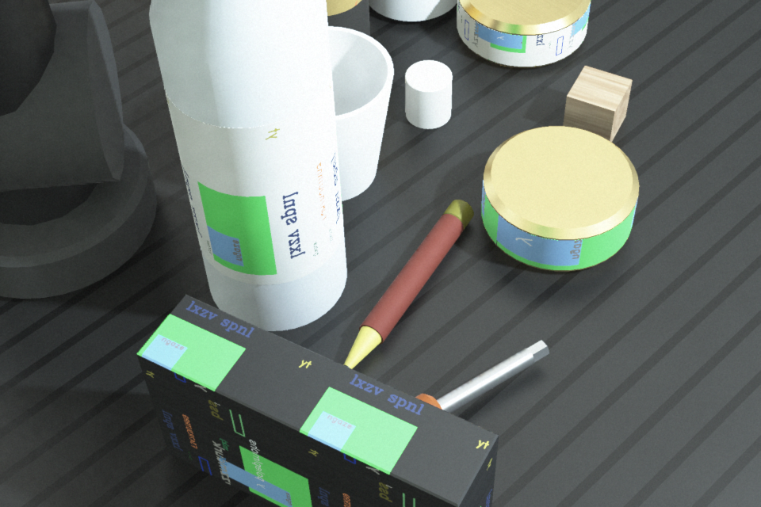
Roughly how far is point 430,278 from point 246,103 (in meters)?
0.19

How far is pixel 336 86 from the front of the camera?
68.8 cm

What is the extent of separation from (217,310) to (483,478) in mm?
139

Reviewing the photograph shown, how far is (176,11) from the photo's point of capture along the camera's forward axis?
47.9 cm

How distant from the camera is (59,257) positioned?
61.9 cm

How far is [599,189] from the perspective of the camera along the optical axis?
636 mm

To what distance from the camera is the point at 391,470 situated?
47.1cm

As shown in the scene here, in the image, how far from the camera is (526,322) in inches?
24.55

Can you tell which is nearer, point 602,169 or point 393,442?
point 393,442

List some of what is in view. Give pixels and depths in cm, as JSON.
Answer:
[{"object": "can", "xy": [559, 198], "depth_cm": 63.2}, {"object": "marker", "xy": [410, 280], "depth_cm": 62.6}]

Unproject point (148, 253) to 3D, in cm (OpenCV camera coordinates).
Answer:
(-13.0, 0.0, 66.1)

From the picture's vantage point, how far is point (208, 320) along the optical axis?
521 millimetres

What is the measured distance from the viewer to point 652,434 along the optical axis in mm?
578

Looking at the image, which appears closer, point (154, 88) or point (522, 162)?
point (522, 162)

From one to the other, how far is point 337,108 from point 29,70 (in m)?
0.20

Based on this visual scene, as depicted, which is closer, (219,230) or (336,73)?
(219,230)

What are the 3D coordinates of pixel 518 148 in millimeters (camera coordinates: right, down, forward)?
(77, -59, 657)

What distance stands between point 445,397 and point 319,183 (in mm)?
122
